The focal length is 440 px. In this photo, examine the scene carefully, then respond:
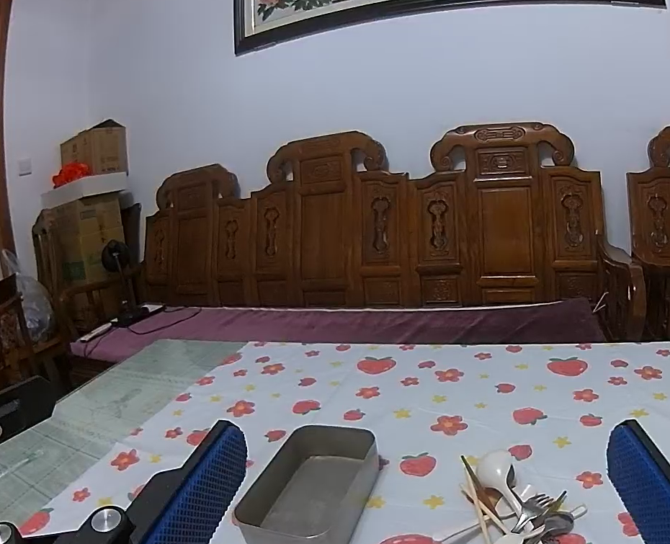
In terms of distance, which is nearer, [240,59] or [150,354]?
[150,354]

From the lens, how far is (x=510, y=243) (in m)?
1.460

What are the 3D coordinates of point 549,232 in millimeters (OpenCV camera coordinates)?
(731, -146, 1402)

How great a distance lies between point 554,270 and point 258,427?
1.141m

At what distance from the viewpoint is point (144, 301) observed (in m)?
2.191

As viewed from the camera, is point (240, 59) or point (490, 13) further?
point (240, 59)

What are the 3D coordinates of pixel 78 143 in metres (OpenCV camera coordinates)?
(-1.455, -0.713, 2.103)

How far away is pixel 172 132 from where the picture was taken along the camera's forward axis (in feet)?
6.882

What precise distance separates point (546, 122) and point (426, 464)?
1329mm

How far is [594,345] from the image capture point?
2.619 feet

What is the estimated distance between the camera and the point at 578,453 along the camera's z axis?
0.495 m

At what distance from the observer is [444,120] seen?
1.558 metres

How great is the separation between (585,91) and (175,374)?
1577 millimetres

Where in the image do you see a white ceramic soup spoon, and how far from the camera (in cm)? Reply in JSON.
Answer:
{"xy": [498, 473], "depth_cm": 45.6}

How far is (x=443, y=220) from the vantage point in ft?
5.135

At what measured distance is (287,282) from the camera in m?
1.827

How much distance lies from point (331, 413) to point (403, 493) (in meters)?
0.248

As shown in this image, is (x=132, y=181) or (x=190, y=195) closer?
(x=190, y=195)

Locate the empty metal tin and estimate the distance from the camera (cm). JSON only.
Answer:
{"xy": [307, 497], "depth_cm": 52.0}
